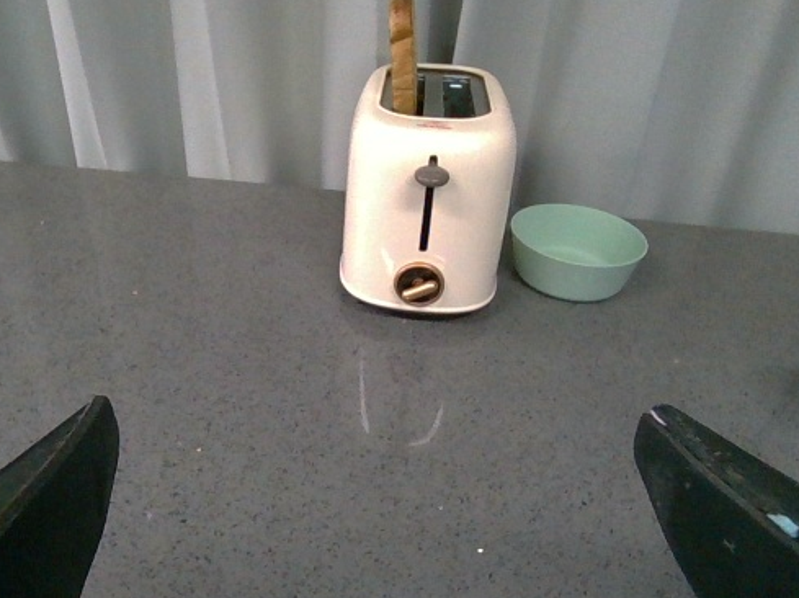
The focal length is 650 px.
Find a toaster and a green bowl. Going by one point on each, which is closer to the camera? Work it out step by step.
Toaster: at (432, 170), depth ≈ 45.6 cm
Green bowl: at (592, 268), depth ≈ 54.8 cm
Compare the depths: 45.6 < 54.8
Closer to the camera: toaster
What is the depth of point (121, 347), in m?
0.515
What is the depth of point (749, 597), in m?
0.078
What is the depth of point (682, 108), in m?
0.657
